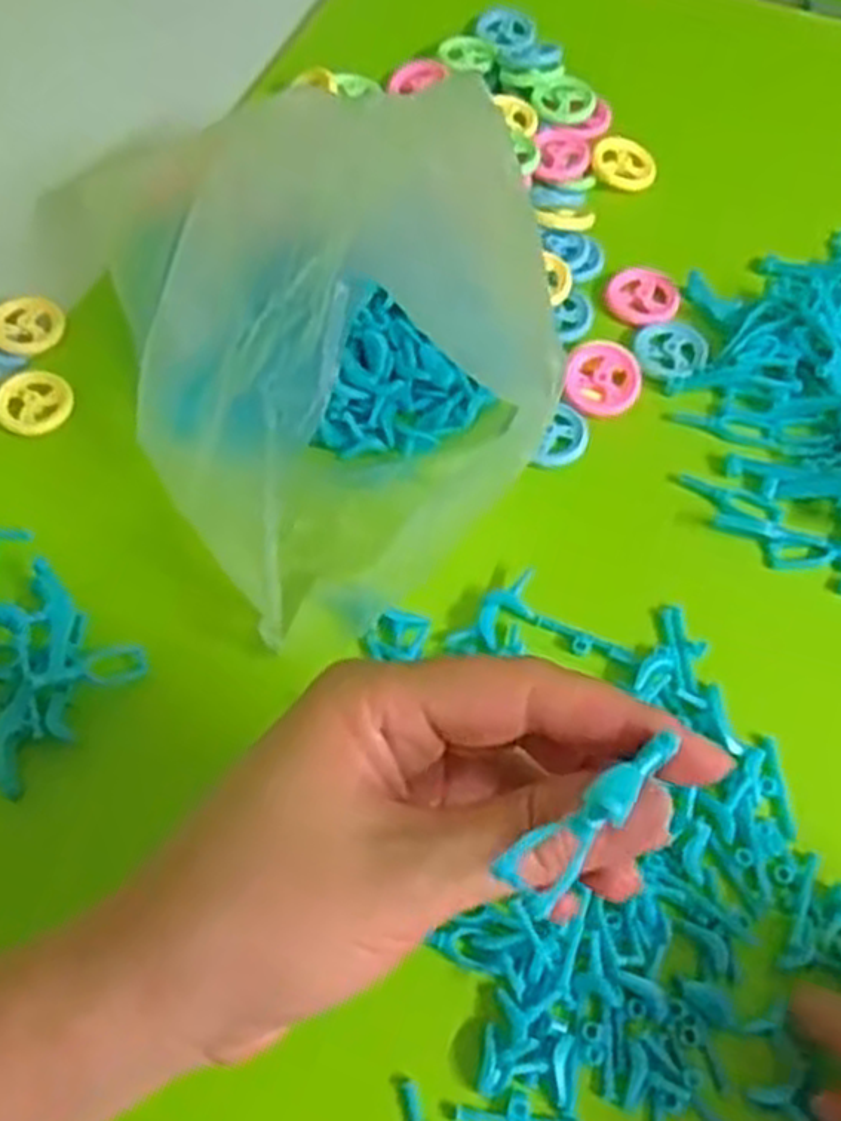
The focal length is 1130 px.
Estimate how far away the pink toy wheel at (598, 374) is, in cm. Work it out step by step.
Edges: (564, 379), (642, 379)
Physical size ≈ 3.0 cm
Apparent size = 642 - 564 = 78 px
Distance = focal length × physical size / apparent size = 1130 × 3.0 / 78 = 43.5 cm
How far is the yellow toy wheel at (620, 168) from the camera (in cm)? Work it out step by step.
Edges: (591, 165), (656, 165)
Physical size ≈ 2.8 cm
Apparent size = 656 - 591 = 65 px
Distance = focal length × physical size / apparent size = 1130 × 2.8 / 65 = 48.7 cm
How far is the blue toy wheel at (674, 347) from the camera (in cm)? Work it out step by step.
Edges: (632, 349), (709, 349)
Physical size ≈ 3.0 cm
Apparent size = 709 - 632 = 77 px
Distance = focal length × physical size / apparent size = 1130 × 3.0 / 77 = 44.0 cm
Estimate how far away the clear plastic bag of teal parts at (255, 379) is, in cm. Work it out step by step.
Edges: (229, 112), (397, 602)
Physical size ≈ 17.0 cm
Apparent size = √((397 - 229)² + (602 - 112)²) = 518 px
Distance = focal length × physical size / apparent size = 1130 × 17.0 / 518 = 37.1 cm
